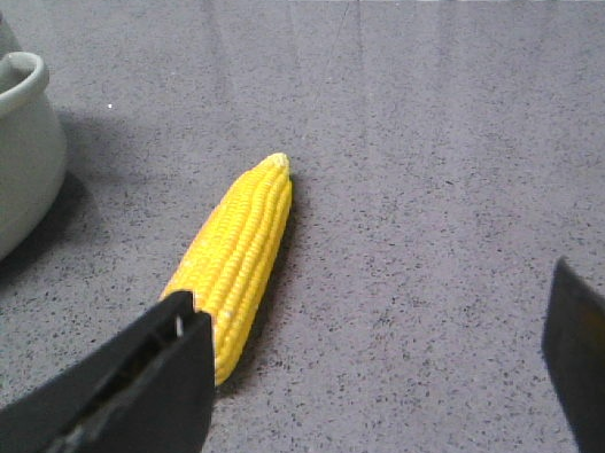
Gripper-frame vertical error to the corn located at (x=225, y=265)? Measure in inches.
down: 3.4 inches

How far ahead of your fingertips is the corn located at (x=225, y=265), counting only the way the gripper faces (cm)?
17.3 centimetres

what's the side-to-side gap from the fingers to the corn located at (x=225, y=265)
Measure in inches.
left: 3.1 inches

